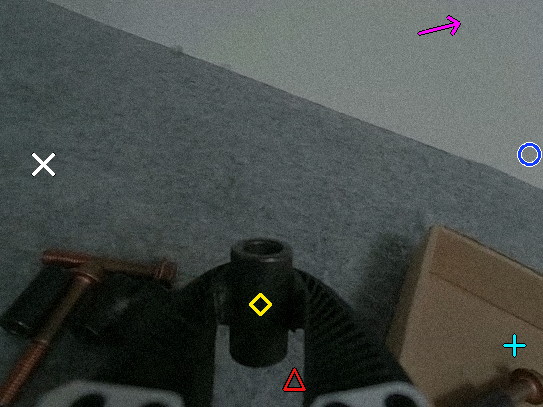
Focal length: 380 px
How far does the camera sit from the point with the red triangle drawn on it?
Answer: around 21.1 cm
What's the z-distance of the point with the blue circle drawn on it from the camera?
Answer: around 44.3 cm
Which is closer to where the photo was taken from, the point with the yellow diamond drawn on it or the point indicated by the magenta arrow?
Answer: the point with the yellow diamond drawn on it
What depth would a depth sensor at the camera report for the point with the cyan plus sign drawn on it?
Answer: around 26.8 cm
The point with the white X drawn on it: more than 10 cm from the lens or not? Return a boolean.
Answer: true
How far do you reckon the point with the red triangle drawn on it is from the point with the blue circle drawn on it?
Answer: around 39.3 cm
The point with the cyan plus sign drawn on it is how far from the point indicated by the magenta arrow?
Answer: around 30.3 cm
